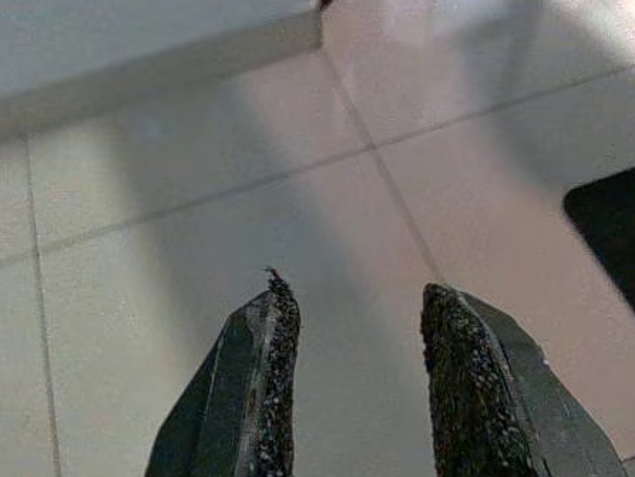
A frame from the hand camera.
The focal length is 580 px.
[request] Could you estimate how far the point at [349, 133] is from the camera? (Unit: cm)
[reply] 96.8 cm.
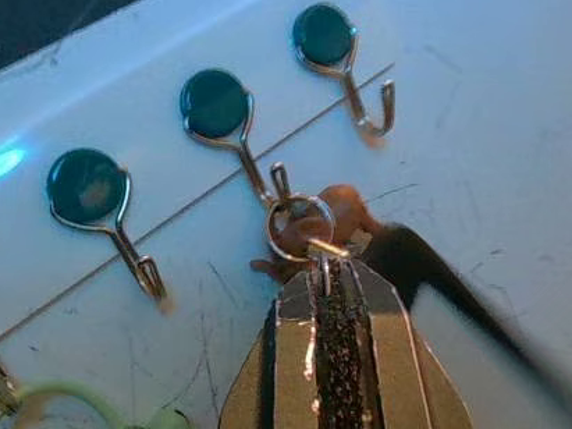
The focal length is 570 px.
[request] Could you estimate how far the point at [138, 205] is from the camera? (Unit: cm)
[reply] 14.0 cm.
